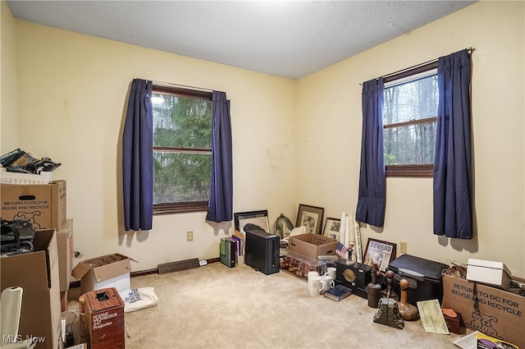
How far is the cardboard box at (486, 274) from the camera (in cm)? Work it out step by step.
Endpoints: (466, 267), (511, 278)
Actual size ~ 32.7 cm
Size in pixels = sqrt((511 - 466)**2 + (278 - 267)**2) = 46 px
Focal length ~ 290 px
Distance from the camera = focal length * actual size / size in pixels = 290 * 32.7 / 46 = 206.2 cm
